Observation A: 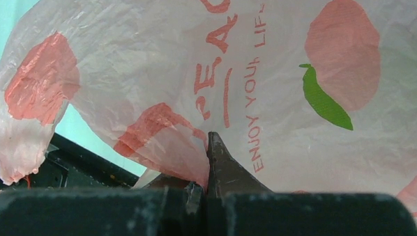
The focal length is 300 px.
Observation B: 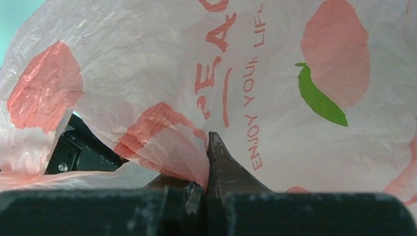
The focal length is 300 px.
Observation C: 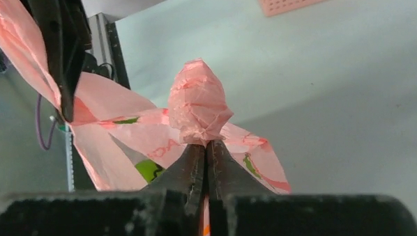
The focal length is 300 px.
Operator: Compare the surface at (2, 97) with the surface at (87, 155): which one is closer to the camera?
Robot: The surface at (87, 155)
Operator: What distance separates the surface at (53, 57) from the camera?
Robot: 23.6 centimetres
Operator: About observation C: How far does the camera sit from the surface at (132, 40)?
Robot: 75.2 centimetres
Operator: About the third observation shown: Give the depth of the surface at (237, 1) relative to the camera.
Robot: 73.7 centimetres
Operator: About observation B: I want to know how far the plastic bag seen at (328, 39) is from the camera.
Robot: 25.8 centimetres
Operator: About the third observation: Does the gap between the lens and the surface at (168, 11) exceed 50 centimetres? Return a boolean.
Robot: True
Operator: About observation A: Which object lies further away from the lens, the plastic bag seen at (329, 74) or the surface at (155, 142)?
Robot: The plastic bag seen at (329, 74)
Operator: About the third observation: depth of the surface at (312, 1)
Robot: 67.2 centimetres
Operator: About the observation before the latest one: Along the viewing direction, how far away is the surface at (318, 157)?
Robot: 28.1 centimetres
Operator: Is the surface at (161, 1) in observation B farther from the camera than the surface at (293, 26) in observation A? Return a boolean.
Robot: False
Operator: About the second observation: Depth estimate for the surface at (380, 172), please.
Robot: 27.5 centimetres
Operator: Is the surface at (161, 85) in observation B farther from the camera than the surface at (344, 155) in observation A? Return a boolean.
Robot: False
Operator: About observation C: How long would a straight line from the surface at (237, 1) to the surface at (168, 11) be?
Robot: 18.3 centimetres
